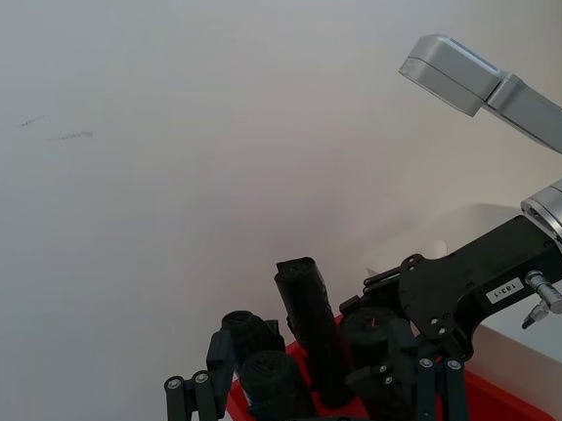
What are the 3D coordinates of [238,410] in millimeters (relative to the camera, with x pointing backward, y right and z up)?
(-354, -39, -185)

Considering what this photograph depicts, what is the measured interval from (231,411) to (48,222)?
10.13 inches

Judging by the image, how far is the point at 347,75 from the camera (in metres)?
0.510

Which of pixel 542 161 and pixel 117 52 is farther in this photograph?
pixel 542 161

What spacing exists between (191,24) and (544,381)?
0.460m

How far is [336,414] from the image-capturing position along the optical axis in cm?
41.5

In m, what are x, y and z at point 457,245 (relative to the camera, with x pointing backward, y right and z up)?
(-0.519, 0.243, -0.048)

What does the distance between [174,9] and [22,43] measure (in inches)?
5.77

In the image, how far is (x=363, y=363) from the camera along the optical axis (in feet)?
0.831

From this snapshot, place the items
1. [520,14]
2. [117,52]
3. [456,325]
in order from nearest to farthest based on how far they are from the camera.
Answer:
[456,325]
[117,52]
[520,14]

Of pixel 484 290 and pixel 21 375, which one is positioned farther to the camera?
pixel 21 375

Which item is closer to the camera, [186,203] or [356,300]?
[356,300]

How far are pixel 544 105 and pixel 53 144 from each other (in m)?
0.406

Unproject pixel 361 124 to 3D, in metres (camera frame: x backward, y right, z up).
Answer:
(-0.531, 0.111, 0.119)

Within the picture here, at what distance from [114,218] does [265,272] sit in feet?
0.629

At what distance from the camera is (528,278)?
0.723 ft

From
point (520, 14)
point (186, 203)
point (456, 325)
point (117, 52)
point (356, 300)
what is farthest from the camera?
point (520, 14)

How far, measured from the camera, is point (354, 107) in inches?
20.55

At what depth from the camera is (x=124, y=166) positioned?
0.412 m

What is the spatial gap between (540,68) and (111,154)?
0.730 m

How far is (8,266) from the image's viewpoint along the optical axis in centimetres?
37.9

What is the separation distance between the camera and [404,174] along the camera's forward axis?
57.6 centimetres

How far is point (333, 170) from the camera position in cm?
52.3
